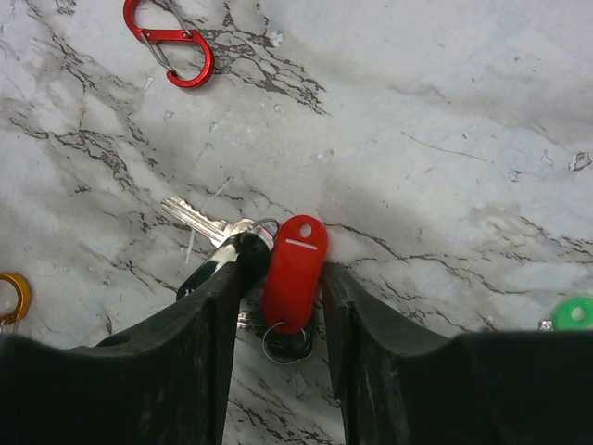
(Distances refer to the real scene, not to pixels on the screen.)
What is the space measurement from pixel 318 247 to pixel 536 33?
0.392ft

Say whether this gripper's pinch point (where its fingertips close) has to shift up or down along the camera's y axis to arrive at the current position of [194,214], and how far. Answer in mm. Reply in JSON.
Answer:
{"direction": "up", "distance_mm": 22}

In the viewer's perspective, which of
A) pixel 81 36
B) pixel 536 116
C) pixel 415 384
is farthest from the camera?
pixel 81 36

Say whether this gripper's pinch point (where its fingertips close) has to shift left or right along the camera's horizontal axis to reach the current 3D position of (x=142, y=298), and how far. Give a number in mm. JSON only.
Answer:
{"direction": "left", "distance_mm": 63}

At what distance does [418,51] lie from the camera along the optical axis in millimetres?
146

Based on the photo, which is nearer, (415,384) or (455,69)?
(415,384)

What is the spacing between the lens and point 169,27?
0.157 meters

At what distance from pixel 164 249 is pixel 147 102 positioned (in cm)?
6.5

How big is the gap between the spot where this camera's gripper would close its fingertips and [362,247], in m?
0.035

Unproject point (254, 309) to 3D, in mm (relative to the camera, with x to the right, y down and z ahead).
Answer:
(-19, 36, 156)

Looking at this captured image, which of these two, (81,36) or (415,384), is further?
(81,36)

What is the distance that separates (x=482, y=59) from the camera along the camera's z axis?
14.4 cm

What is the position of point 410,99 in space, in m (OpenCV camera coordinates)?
(0.046, -0.050, 0.147)

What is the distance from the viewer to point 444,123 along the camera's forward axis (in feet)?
0.479

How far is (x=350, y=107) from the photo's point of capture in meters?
0.150

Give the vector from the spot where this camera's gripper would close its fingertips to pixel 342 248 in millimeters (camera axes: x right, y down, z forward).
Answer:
(25, -8, 3)

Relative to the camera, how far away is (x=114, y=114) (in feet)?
0.531

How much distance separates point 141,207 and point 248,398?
97 mm

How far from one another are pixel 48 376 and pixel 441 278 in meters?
0.140

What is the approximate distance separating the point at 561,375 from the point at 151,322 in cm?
8.0

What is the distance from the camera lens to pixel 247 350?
0.159 m

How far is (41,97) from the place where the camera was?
0.543 ft

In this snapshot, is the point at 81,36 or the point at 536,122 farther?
the point at 81,36

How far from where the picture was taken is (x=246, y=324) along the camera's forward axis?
0.157m

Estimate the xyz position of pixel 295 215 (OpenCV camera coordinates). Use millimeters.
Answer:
(-1, -4, 154)

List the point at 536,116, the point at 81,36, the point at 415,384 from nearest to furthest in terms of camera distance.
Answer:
1. the point at 415,384
2. the point at 536,116
3. the point at 81,36

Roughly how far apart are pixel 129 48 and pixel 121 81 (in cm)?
1.5
